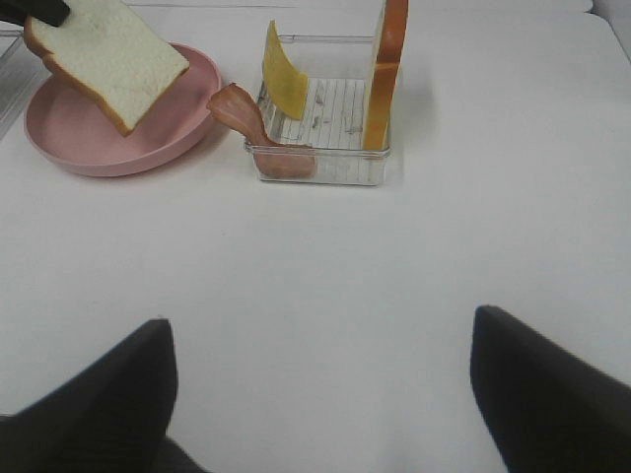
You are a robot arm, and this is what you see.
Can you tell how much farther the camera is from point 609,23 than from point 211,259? 216 mm
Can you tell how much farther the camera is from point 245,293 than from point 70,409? 320 mm
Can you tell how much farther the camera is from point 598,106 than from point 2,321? 139 mm
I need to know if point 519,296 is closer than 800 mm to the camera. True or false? True
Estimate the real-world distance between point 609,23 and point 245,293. 584 mm
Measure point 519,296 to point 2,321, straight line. 406 mm
